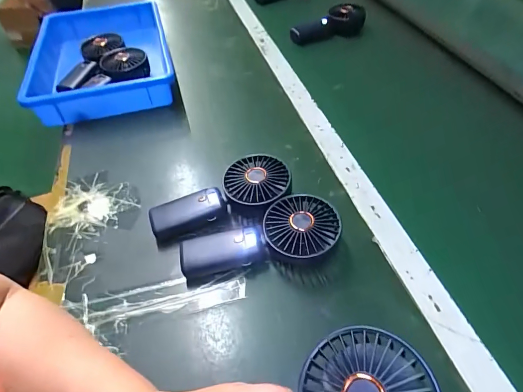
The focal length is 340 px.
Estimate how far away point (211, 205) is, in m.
0.404
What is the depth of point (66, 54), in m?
0.635
